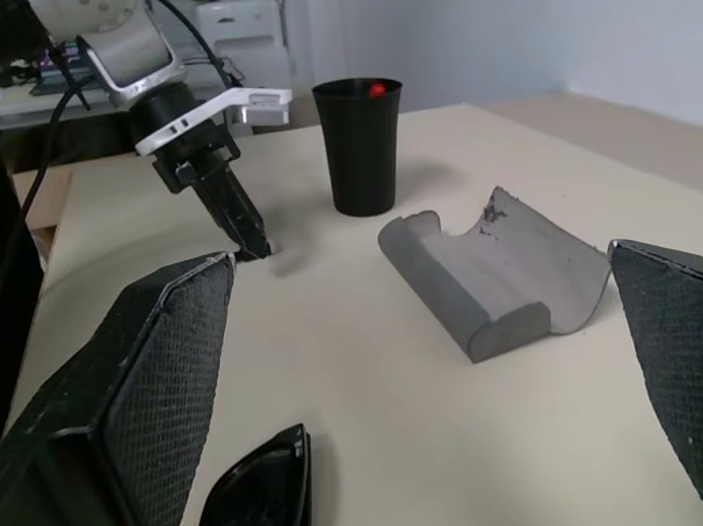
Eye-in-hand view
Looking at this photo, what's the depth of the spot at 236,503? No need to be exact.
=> 232 millimetres
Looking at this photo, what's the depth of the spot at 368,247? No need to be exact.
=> 450 millimetres
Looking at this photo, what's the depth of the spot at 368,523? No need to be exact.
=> 235 millimetres
